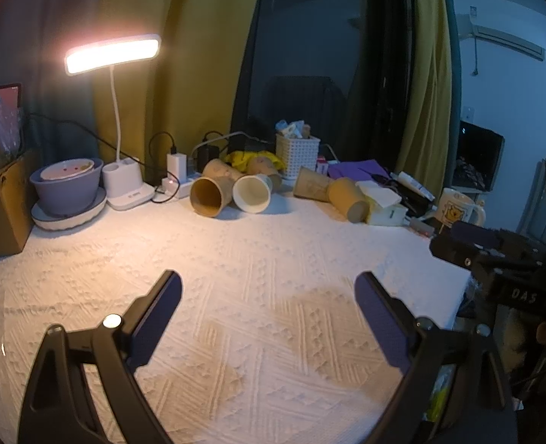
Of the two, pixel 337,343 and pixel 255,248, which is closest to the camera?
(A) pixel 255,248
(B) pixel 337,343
B
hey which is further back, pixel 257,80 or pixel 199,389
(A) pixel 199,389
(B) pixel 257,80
B
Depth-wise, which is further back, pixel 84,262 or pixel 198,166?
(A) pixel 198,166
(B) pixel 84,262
A
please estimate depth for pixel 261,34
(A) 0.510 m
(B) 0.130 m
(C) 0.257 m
A
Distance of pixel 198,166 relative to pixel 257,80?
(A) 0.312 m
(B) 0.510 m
A
